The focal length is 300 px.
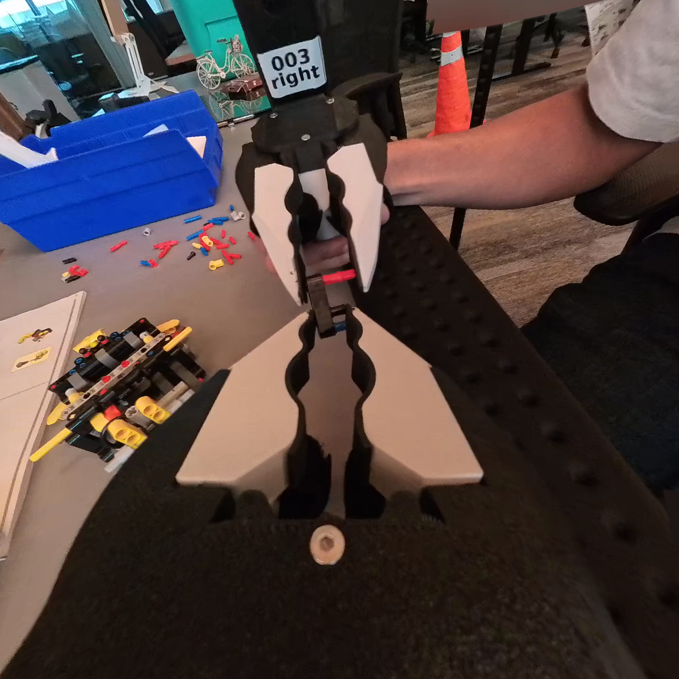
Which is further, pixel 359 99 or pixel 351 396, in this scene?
pixel 359 99

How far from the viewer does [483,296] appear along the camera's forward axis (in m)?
0.224

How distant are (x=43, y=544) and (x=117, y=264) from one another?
31.5cm

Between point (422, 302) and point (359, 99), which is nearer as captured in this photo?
point (422, 302)

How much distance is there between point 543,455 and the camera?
0.153 m

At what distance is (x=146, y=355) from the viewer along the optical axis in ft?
0.767

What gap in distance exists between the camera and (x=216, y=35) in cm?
94.2

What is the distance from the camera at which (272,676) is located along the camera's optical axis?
0.123ft

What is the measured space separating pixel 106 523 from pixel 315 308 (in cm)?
10.4

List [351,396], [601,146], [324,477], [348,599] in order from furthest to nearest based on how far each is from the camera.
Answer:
[601,146]
[351,396]
[324,477]
[348,599]

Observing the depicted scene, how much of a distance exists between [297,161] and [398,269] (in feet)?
0.378

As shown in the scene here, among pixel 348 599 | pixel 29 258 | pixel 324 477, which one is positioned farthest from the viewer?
pixel 29 258

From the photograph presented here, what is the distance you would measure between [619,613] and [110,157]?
0.560 meters

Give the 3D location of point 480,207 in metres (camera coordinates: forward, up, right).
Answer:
(0.326, 0.145, 0.154)

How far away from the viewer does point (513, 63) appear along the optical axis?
9.050 ft

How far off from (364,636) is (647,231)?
602mm

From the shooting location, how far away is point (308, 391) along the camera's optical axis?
0.220m

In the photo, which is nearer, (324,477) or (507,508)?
(507,508)

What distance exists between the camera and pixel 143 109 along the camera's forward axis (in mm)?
484

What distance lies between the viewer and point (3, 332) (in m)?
0.322

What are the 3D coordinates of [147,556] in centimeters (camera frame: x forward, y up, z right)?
(5.1, -3.8, -3.3)

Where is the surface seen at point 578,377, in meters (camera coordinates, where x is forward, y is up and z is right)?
(0.275, -0.034, 0.218)

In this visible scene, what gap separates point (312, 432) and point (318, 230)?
145mm
